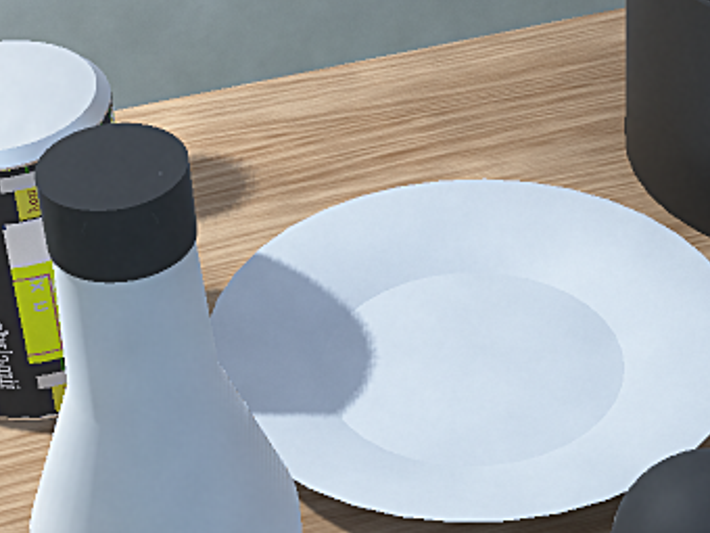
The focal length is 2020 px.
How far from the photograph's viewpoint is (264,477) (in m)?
0.430

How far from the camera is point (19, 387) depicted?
2.190ft

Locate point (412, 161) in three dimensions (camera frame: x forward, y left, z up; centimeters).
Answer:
(79.4, -2.2, 4.1)

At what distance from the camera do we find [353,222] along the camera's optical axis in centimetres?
73.8

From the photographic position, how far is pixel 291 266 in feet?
2.364

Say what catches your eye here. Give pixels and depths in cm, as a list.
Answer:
- bottle [166,519]: 41.5 cm
- plate [479,348]: 69.5 cm

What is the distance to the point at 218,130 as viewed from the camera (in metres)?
0.819

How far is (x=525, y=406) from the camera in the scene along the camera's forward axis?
670mm

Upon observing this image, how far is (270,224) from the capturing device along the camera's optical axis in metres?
0.766

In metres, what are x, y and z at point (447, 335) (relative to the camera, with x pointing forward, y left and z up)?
(0.701, -0.032, -0.024)

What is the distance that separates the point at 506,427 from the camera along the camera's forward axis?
26.06 inches
